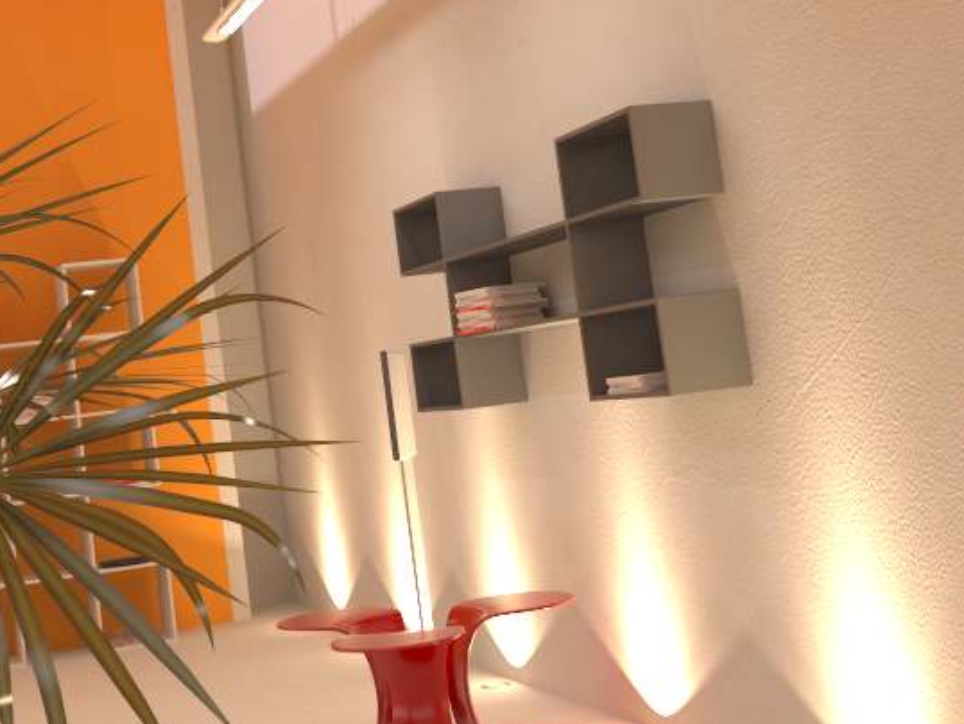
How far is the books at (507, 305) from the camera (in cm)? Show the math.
Edges: (456, 308), (548, 303)
Actual size ≈ 32.1 cm
Apparent size = √((548 − 456)² + (308 − 303)²) = 92 px
Focal length ≈ 1590 px
Depth = focal length × actual size / apparent size = 1590 × 32.1 / 92 = 554.8 cm
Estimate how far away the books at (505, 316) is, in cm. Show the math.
Edges: (458, 321), (541, 308)
Actual size ≈ 29.1 cm
Apparent size = √((541 − 458)² + (321 − 308)²) = 84 px
Depth = focal length × actual size / apparent size = 1590 × 29.1 / 84 = 550.8 cm
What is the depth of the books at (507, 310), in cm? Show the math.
Edges: (456, 313), (548, 305)
Actual size ≈ 32.1 cm
Apparent size = √((548 − 456)² + (313 − 305)²) = 92 px
Depth = focal length × actual size / apparent size = 1590 × 32.1 / 92 = 554.8 cm
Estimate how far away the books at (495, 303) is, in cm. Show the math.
Edges: (456, 306), (547, 301)
Actual size ≈ 31.5 cm
Apparent size = √((547 − 456)² + (306 − 301)²) = 91 px
Depth = focal length × actual size / apparent size = 1590 × 31.5 / 91 = 550.4 cm
